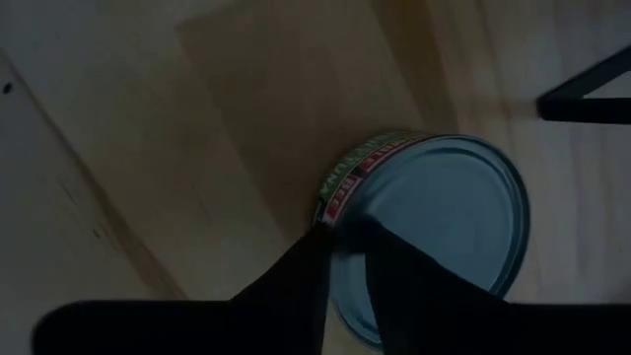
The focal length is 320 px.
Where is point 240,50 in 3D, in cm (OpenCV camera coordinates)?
(-2.5, -4.1, 10.2)

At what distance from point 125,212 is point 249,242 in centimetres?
4.2

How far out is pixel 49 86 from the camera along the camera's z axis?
0.296ft

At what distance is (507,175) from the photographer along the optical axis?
0.119m

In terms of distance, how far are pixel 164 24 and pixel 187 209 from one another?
0.058 meters

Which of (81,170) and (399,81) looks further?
(399,81)

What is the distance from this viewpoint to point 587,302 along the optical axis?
0.628 ft

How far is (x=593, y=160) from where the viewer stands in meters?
0.161

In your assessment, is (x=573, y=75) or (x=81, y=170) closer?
(x=81, y=170)

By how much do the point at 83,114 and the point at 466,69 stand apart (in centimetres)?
13.6

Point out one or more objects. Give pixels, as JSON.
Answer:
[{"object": "green-and-red label band", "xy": [357, 177]}]

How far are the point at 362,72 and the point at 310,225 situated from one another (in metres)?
0.060

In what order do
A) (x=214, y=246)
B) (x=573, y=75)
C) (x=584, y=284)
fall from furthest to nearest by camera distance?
(x=584, y=284) → (x=573, y=75) → (x=214, y=246)

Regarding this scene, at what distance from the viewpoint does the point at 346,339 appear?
14.2cm

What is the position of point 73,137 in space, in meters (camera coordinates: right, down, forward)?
(-0.073, -0.013, 0.095)

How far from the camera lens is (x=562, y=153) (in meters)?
0.154

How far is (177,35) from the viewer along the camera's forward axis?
0.096 metres

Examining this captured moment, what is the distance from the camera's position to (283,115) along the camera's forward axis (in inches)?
4.38
